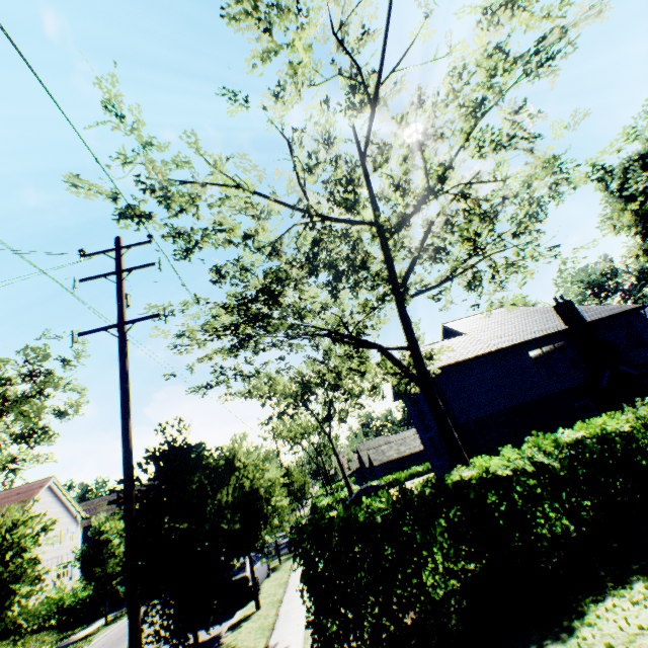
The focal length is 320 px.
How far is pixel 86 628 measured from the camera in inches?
825

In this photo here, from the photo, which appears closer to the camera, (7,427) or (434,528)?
(434,528)

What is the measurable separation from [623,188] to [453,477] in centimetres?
6215

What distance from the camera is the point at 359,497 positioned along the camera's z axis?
105 ft

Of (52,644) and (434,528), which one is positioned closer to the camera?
(434,528)

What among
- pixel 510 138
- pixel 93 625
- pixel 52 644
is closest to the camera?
pixel 510 138

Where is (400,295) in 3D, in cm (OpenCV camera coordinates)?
(244, -92, 1036)

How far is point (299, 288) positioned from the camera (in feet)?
38.0

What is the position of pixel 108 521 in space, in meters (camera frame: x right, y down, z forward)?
(-14.10, 12.97, 21.23)

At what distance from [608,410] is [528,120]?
17.8m

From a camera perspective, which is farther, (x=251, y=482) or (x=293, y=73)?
(x=251, y=482)

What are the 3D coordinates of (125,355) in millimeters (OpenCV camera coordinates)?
(-4989, 800, 8125)

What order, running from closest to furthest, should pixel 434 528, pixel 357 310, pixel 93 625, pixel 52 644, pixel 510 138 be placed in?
pixel 434 528, pixel 510 138, pixel 357 310, pixel 52 644, pixel 93 625

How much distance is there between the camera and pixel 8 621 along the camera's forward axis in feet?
43.7

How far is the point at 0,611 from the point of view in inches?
519

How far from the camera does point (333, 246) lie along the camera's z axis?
10711mm

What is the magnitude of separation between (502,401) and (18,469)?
27.9m

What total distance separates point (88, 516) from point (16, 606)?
32.8 m

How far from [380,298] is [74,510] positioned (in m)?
45.8

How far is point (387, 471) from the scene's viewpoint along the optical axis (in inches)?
1844

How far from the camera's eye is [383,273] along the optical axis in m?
11.7

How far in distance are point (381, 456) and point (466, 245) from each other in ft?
139

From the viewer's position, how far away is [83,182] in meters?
8.06
